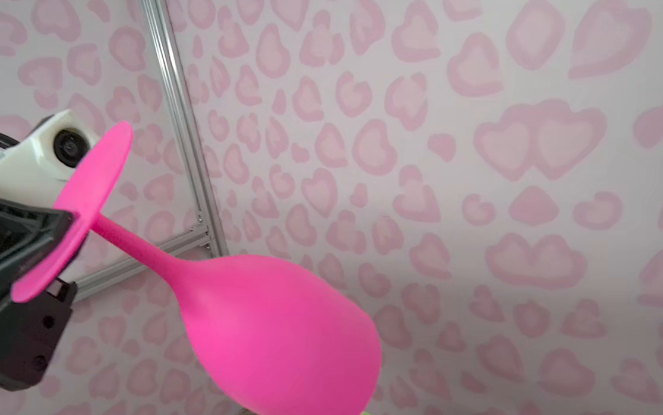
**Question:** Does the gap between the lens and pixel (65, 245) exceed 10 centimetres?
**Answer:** yes

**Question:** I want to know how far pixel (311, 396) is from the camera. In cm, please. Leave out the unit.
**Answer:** 18.6

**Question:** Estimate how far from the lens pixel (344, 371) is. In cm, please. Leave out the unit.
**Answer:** 19.7

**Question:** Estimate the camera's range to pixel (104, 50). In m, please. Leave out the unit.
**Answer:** 0.692

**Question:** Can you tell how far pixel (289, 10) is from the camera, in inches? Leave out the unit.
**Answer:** 24.2

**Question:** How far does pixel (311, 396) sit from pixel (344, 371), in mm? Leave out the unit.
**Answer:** 21

